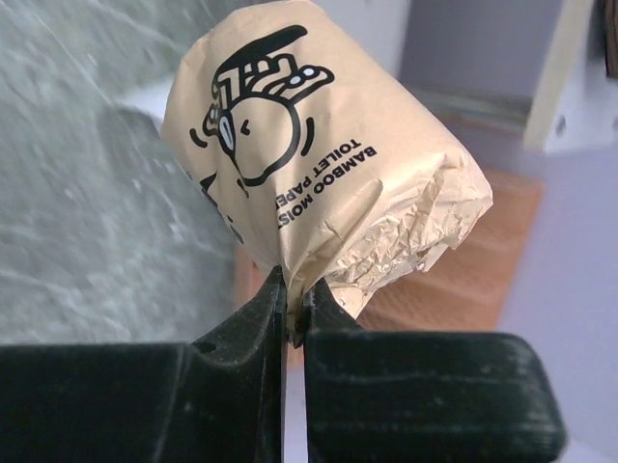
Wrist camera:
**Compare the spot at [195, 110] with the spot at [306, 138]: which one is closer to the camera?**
spot at [306, 138]

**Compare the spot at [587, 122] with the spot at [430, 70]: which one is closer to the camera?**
spot at [587, 122]

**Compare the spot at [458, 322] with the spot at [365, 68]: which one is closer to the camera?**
spot at [365, 68]

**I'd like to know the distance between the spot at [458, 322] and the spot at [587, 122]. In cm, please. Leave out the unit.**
39.6

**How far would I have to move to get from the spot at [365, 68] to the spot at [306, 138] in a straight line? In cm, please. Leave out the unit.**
3.4

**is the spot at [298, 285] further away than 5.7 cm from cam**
Yes.

